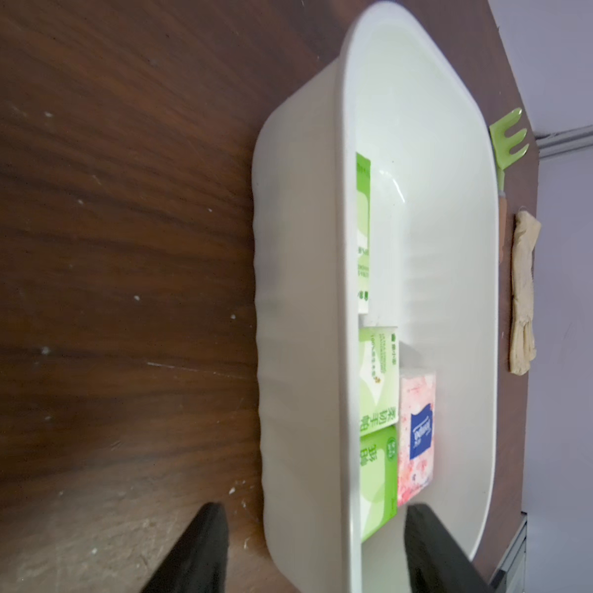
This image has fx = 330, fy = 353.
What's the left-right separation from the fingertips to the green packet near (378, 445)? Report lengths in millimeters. right: 29mm
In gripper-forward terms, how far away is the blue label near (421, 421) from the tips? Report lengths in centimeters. 9.9cm
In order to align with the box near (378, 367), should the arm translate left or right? right
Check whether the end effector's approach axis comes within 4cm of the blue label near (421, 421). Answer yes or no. no
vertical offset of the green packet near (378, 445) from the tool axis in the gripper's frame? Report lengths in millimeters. down: 50mm
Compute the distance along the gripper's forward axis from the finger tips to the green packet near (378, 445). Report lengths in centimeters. 6.8cm
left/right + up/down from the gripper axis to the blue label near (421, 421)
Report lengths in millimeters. right: 62mm, then down: 64mm
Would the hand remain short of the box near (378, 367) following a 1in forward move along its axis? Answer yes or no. yes
